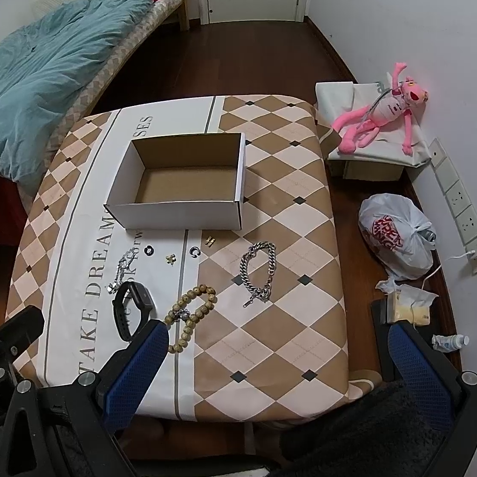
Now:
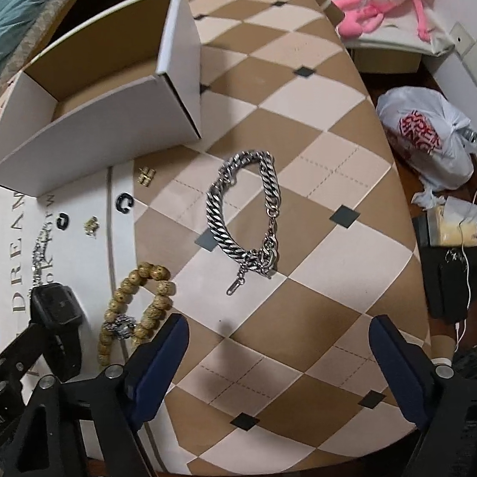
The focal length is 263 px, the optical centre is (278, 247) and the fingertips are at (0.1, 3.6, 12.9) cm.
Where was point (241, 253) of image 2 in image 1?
[253, 288]
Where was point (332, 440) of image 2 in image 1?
[285, 397]
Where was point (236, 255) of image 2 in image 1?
[251, 289]
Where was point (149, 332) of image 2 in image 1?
[198, 318]
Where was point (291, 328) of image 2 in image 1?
[271, 328]
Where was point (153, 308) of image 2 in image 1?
[204, 307]
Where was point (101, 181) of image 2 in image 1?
[180, 236]
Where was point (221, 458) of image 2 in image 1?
[218, 401]
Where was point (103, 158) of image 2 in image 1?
[185, 224]
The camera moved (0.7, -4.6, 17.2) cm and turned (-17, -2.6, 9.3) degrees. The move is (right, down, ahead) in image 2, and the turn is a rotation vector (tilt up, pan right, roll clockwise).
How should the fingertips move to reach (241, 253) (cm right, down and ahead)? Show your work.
In image 1: (253, 288)
Lens distortion: small
Corrected for the turn = (253, 288) rotated by (17, 2.6, -9.3) degrees = (266, 212)
Disparity in y = 212 - 253 = -41 px
Pixels from centre = 212 - 247 = -35 px
Depth = (focal length * move down - pixels from centre * move ahead) / disparity = (263 * (-4.6) - (-35) * 17.2) / (-41) = (-1209.8 - (-602)) / (-41) = -607.8 / (-41) = 14.8 cm
Right of the camera = (x - centre x) * depth / focal length = (241 - 278) * 14.8 / 263 = -2.1 cm
Down from the camera = (y - centre y) * depth / focal length = (253 - 247) * 14.8 / 263 = 0.3 cm
From the fingertips = (right, down, depth) - fingertips = (-2.1, 0.3, 14.8) - (0.1, 3.6, 12.9) = (-2.2, -3.3, 1.9) cm
Between the fingers? no
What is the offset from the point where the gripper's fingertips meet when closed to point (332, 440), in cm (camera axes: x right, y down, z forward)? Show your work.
In image 1: (285, 397)
Lens distortion: too large to triangulate
Estimated depth ~ 14.0 cm
Right of the camera ~ 3.7 cm
Down from the camera ~ 13.1 cm
From the fingertips = (right, down, depth) - fingertips = (3.7, 13.1, 14.0) - (0.1, 3.6, 12.9) = (3.6, 9.5, 1.1) cm
Between the fingers? no
